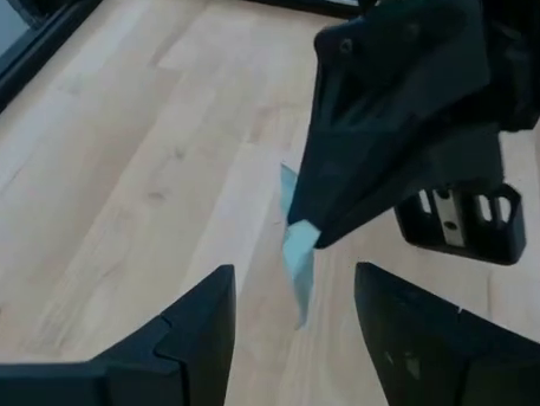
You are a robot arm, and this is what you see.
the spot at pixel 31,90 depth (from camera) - 401 mm
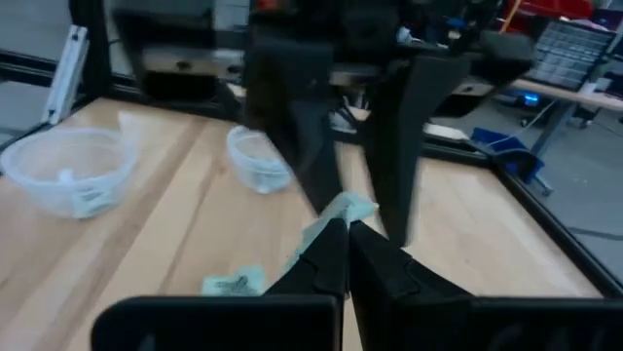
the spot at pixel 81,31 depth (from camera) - 453 mm
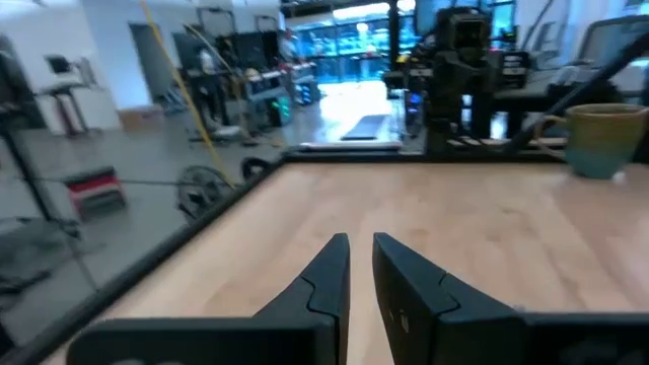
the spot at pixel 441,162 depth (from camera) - 699 mm
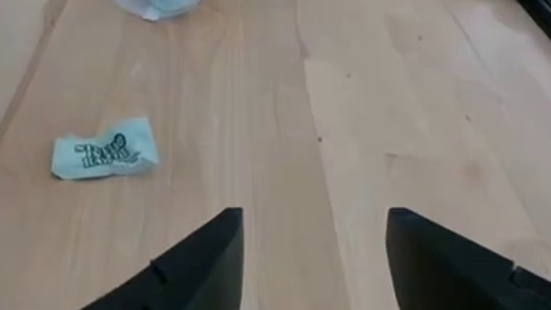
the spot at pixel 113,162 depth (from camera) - 253 mm
